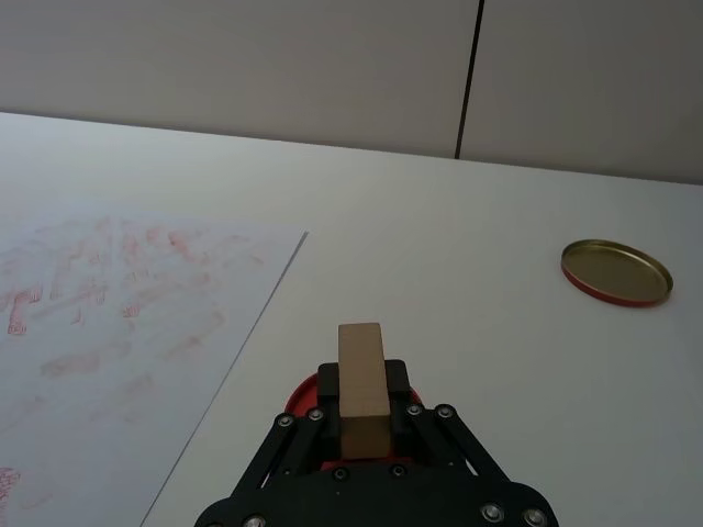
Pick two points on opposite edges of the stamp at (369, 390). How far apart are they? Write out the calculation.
True size ≈ 1.7 cm
Opposite edges: (338, 392), (387, 390)
Size in pixels = √((387 - 338)² + (392 - 390)²) = 49 px
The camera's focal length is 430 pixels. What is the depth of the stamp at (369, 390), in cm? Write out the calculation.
Depth = focal length × true size / size in pixels = 430 × 1.7 / 49 = 14.9 cm
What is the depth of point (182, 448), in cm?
19.0
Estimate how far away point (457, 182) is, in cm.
38.5
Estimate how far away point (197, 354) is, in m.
0.231
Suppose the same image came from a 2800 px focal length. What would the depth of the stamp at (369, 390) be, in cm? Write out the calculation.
Depth = focal length × true size / size in pixels = 2800 × 1.7 / 49 = 97.1 cm
